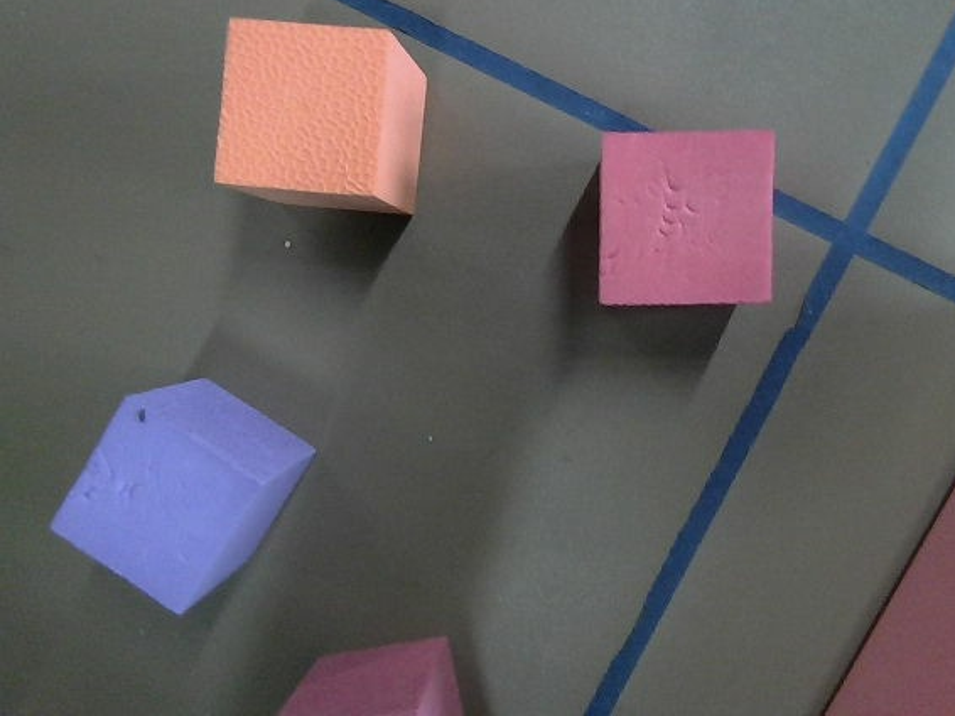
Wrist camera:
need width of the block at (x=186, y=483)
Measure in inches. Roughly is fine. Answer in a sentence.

The physical width of the block at (x=186, y=483) comes out to 3 inches.

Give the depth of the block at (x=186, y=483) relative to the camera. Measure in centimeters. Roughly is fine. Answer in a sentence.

The estimated depth of the block at (x=186, y=483) from the camera is 29 centimeters.

